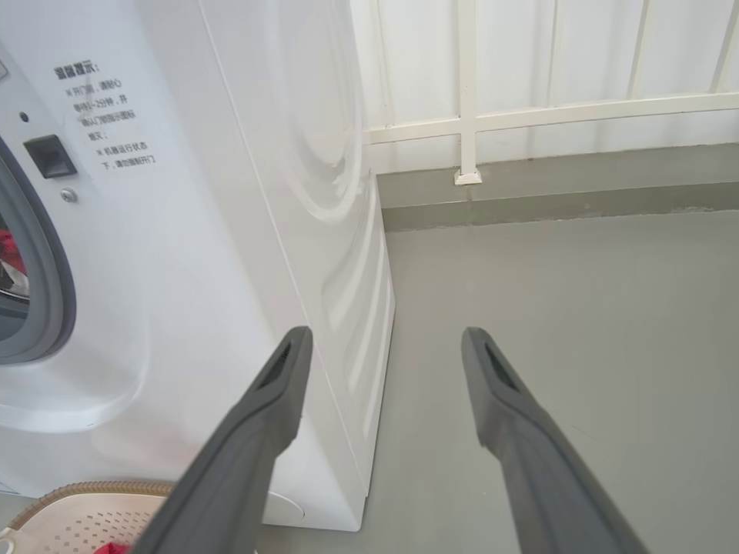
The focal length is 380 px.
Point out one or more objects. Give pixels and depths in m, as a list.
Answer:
- low kerb [574,192]: 0.980 m

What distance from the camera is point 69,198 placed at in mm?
227

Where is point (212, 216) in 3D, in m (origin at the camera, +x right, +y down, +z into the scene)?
(-0.083, -0.031, 0.201)

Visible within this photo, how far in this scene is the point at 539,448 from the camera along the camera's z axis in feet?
0.22

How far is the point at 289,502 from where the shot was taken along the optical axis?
0.40 m

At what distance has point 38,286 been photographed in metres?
0.27

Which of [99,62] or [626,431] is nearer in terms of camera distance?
[99,62]

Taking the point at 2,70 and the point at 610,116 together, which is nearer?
the point at 2,70

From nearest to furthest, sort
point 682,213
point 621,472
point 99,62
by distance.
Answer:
1. point 99,62
2. point 621,472
3. point 682,213

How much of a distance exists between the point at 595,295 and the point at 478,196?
16.67 inches

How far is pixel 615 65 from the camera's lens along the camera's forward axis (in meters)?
0.98

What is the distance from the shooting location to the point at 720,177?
922mm

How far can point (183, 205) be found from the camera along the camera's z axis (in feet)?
0.65

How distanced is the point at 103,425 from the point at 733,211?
1342 millimetres

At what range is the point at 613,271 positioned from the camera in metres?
0.81

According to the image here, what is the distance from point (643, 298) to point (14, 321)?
0.97 m

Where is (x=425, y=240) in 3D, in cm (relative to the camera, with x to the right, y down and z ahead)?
(15.2, -10.1, 106.4)

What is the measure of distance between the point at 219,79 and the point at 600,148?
4.166 feet
